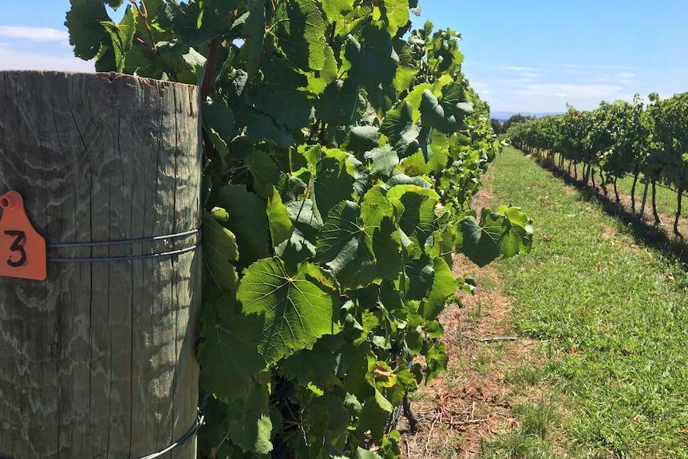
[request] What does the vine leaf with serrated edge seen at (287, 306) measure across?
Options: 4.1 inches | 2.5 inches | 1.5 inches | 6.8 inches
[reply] 4.1 inches
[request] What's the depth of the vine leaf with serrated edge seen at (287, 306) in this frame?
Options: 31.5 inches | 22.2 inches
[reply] 31.5 inches
